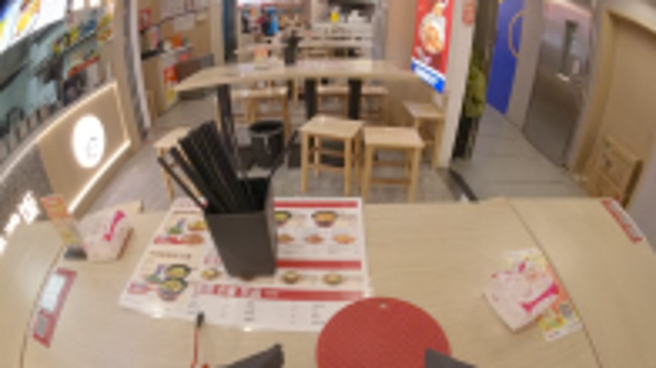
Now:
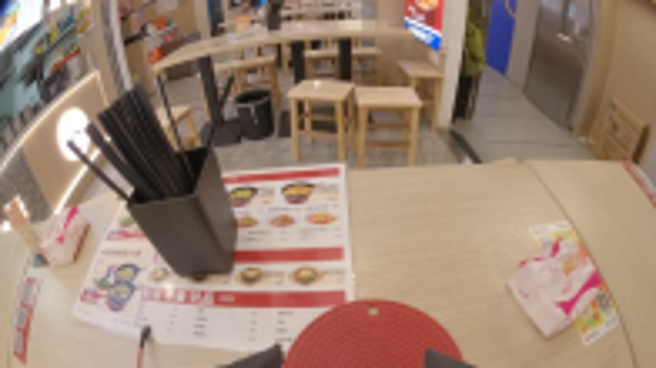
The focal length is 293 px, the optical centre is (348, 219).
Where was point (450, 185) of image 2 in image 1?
[442, 218]
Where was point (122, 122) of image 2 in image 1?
[199, 149]
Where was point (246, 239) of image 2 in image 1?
[285, 250]
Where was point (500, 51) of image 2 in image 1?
[501, 91]
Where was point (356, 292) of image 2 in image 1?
[371, 292]
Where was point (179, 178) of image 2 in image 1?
[241, 199]
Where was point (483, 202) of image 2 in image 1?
[468, 232]
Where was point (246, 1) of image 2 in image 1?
[258, 27]
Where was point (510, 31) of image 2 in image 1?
[512, 71]
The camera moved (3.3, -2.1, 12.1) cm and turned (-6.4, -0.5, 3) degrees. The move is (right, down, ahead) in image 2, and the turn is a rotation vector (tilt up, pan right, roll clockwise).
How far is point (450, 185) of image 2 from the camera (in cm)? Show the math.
Same point in image 1: (442, 218)
Lens distortion: small
Corrected for the turn = (442, 218) rotated by (6.4, 0.5, -3) degrees = (445, 180)
Disparity in x = 445 - 450 = -5 px, too small to triangulate
Depth by eye ~ 43.1 cm
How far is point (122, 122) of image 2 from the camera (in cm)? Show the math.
Same point in image 1: (199, 149)
Lens distortion: too large to triangulate
Depth by eye ~ 22.7 cm
